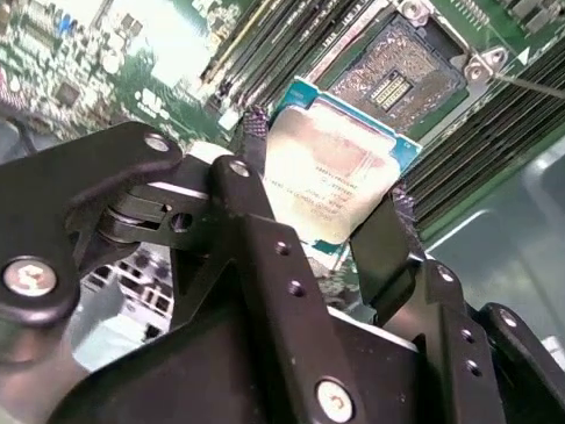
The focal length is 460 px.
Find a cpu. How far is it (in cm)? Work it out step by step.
Location: (342, 157)
Opposite edges: (266, 135), (377, 203)
Size in pixels = √((377 − 266)² + (203 − 135)²) = 130 px
Real size ≈ 4.2 cm
Distance from the camera = focal length × real size ÷ size in pixels = 460 × 4.2 ÷ 130 = 14.9 cm
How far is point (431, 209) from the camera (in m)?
0.280
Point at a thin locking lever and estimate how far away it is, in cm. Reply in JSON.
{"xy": [552, 90], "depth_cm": 23.2}
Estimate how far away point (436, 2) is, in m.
0.215
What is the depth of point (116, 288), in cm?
25.2
